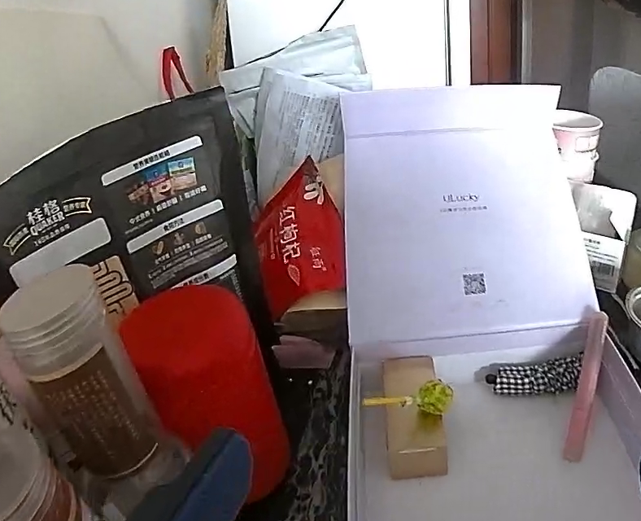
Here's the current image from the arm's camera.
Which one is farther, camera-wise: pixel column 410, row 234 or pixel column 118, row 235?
pixel column 410, row 234
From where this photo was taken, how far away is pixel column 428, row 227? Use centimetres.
44.7
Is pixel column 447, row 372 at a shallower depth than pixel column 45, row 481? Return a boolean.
false
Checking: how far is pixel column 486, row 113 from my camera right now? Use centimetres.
47.4
